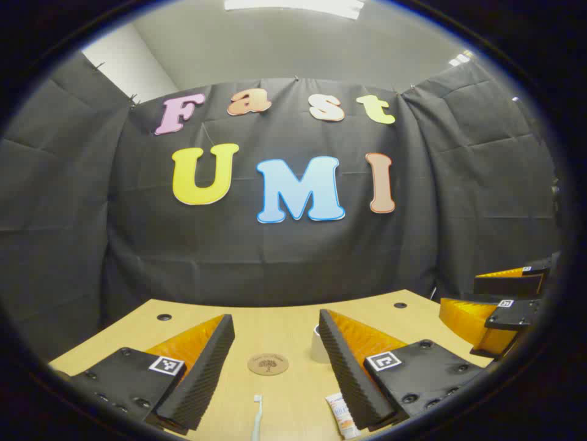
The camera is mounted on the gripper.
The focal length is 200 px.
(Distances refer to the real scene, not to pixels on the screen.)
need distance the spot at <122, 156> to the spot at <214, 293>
1068 mm.
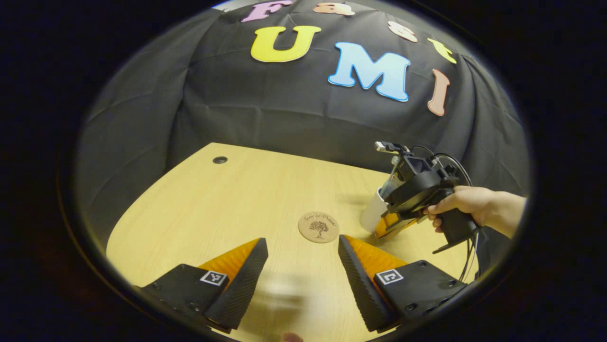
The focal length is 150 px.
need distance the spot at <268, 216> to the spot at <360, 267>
276 mm.
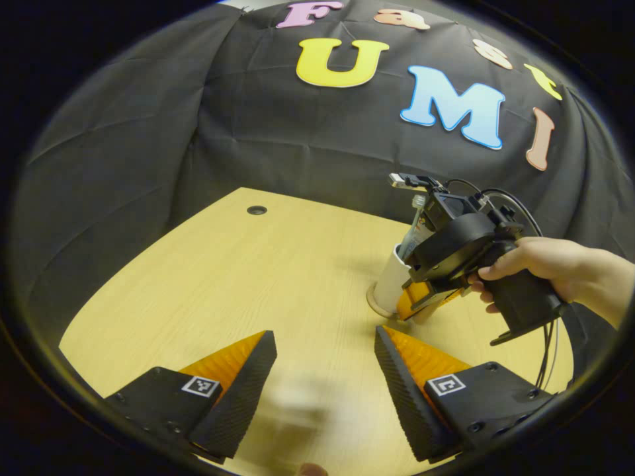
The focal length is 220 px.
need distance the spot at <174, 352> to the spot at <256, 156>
814 mm.
